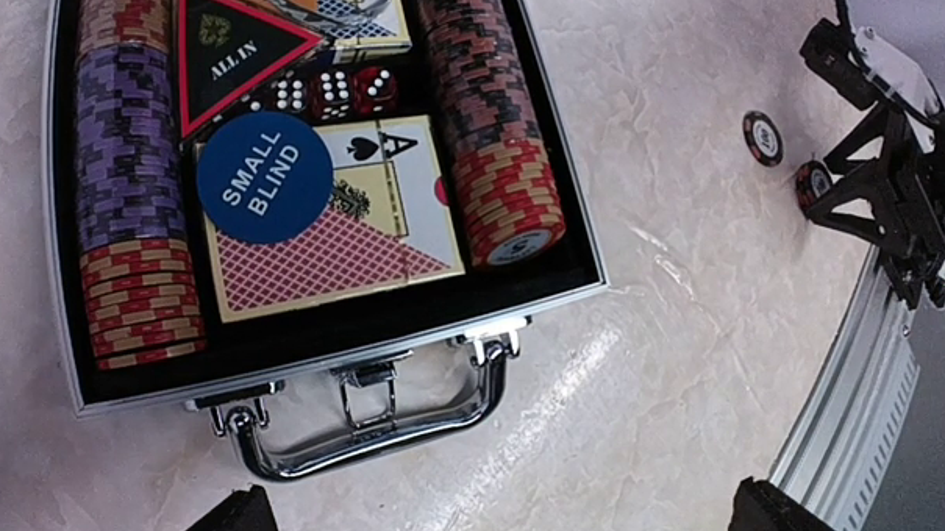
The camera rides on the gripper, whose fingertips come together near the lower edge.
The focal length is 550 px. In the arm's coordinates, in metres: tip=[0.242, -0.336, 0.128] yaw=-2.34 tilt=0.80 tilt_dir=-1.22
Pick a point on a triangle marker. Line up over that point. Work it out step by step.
Triangle marker: at (233, 46)
Where the gripper would land: (375, 455)
Gap right in the image ≈ -0.064 m
Gap up in the image ≈ 0.140 m
Image right, in the arm's axes = (cos(yaw), sin(yaw)) = (cos(-2.34), sin(-2.34)) = (-0.696, -0.718)
Image up, in the arm's axes = (-sin(yaw), cos(yaw)) = (0.718, -0.696)
Move = gap right × image right + gap up × image up = -0.064 × (-0.696, -0.718) + 0.140 × (0.718, -0.696) = (0.145, -0.051) m
New position = tip + move = (0.242, -0.336) + (0.145, -0.051) = (0.387, -0.387) m
Distance to move = √(0.145² + (-0.051)²) = 0.154 m
Lined up already (within 0.02 m)? 0.154 ≥ 0.02, so no
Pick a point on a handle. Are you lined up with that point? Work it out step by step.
Handle: at (386, 433)
Where the gripper would land: (375, 455)
Gap right in the image ≈ 0.005 m
Gap up in the image ≈ 0.008 m
Image right, in the arm's axes = (cos(yaw), sin(yaw)) = (cos(-2.34), sin(-2.34)) = (-0.696, -0.718)
Image up, in the arm's axes = (-sin(yaw), cos(yaw)) = (0.718, -0.696)
Move = gap right × image right + gap up × image up = 0.005 × (-0.696, -0.718) + 0.008 × (0.718, -0.696) = (0.002, -0.009) m
New position = tip + move = (0.242, -0.336) + (0.002, -0.009) = (0.244, -0.345) m
Distance to move = √(0.002² + (-0.009)²) = 0.009 m
Lined up (within 0.02 m)? 0.009 < 0.02, so yes
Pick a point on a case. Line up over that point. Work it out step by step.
Case: at (480, 311)
Where the gripper would land: (375, 455)
Gap right in the image ≈ 0.034 m
Gap up in the image ≈ 0.054 m
Image right, in the arm's axes = (cos(yaw), sin(yaw)) = (cos(-2.34), sin(-2.34)) = (-0.696, -0.718)
Image up, in the arm's axes = (-sin(yaw), cos(yaw)) = (0.718, -0.696)
Move = gap right × image right + gap up × image up = 0.034 × (-0.696, -0.718) + 0.054 × (0.718, -0.696) = (0.015, -0.062) m
New position = tip + move = (0.242, -0.336) + (0.015, -0.062) = (0.257, -0.398) m
Distance to move = √(0.015² + (-0.062)²) = 0.064 m
Lined up already (within 0.02 m)? 0.064 ≥ 0.02, so no
